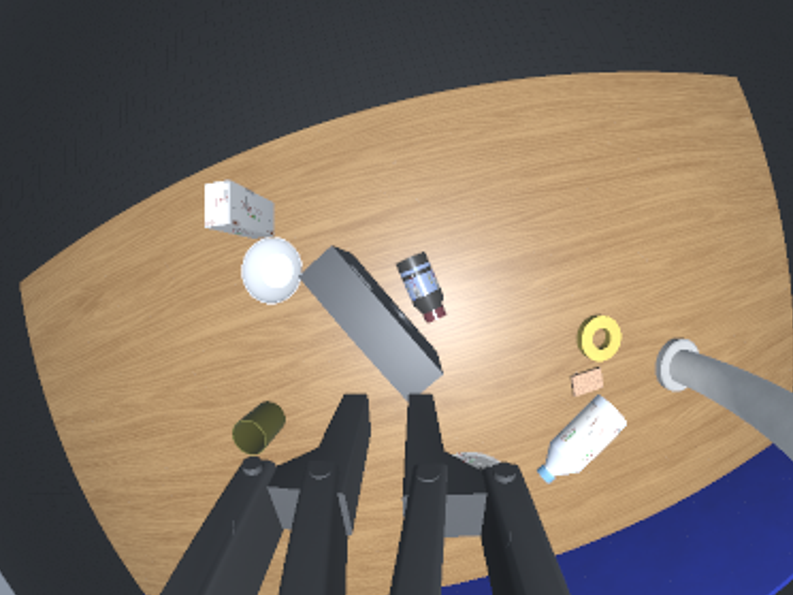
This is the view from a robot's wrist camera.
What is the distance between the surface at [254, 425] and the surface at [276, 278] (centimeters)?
22.6

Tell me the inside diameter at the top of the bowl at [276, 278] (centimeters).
9.0

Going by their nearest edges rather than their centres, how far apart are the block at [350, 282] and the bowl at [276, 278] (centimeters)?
2.8

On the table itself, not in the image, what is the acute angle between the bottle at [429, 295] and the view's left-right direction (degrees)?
66

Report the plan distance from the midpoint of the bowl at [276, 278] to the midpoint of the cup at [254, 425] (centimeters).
22.2

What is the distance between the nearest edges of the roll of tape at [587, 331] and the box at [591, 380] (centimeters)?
1.3

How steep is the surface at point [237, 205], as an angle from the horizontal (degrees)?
88

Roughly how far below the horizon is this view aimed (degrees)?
86

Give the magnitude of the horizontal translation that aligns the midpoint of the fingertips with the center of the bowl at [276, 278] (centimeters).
20.0

